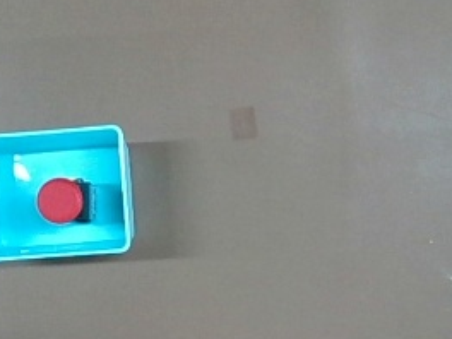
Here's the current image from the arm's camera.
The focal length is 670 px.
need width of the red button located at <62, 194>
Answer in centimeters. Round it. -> 4 cm
